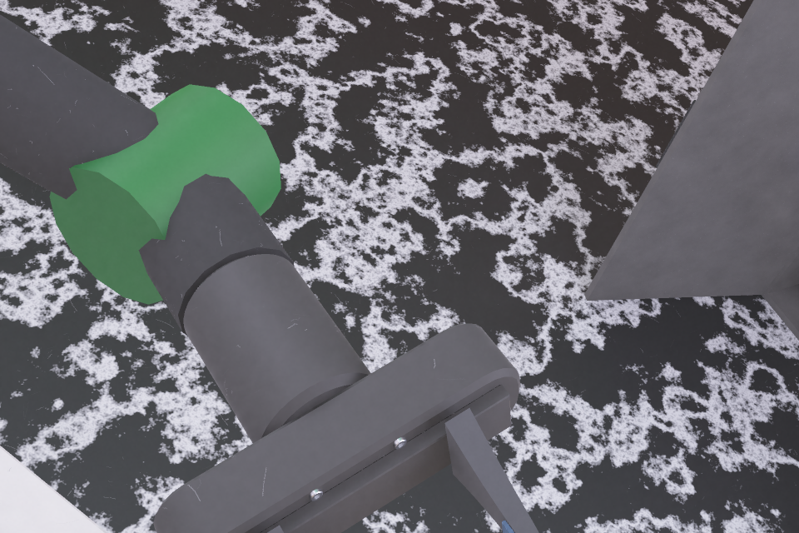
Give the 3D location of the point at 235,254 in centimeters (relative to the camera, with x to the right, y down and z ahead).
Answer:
(-6.4, -0.5, 41.8)

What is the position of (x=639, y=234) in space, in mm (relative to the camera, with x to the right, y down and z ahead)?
(392, -52, 1743)

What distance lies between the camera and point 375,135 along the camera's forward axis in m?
2.019

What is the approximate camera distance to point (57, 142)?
432mm

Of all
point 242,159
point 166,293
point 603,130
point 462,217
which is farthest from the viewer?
point 603,130

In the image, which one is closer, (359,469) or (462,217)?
(359,469)

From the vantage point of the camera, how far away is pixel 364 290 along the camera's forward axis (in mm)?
1766

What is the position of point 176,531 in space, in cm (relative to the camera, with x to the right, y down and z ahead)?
(-7.5, 9.0, 36.0)

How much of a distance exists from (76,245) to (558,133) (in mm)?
1761

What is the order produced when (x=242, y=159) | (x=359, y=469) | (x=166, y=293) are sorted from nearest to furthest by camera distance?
1. (x=359, y=469)
2. (x=166, y=293)
3. (x=242, y=159)

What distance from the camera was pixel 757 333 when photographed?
1914 millimetres

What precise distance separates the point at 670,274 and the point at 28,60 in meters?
1.560

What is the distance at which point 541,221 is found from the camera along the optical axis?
197.2 centimetres

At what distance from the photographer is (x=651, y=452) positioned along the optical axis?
1687 millimetres

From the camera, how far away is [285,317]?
0.398m

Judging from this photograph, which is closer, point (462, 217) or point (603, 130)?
point (462, 217)

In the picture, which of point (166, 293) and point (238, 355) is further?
point (166, 293)

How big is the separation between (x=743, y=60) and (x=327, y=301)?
0.731m

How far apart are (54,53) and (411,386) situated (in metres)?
0.206

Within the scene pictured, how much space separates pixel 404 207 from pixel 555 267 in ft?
0.954

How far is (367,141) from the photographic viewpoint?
2.002 meters

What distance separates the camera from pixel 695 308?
191.8 centimetres

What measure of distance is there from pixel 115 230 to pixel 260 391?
110mm
